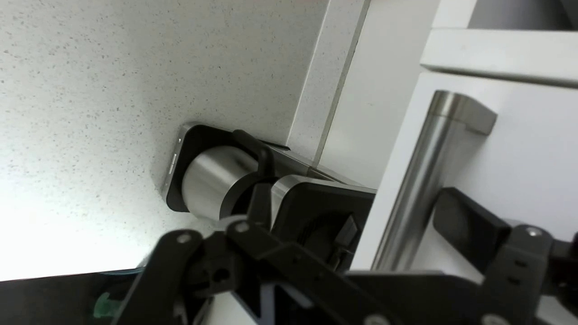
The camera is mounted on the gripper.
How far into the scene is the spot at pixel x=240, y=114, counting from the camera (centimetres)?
71.5 centimetres or so.
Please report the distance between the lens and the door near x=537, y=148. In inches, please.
Estimated at 5.3 inches.
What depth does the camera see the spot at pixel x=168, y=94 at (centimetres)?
Roughly 60.2 centimetres.
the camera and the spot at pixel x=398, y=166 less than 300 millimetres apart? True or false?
true
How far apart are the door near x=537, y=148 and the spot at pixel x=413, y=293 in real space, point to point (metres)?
approx 0.093 metres
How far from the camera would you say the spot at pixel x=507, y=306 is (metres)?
Around 0.074 metres.
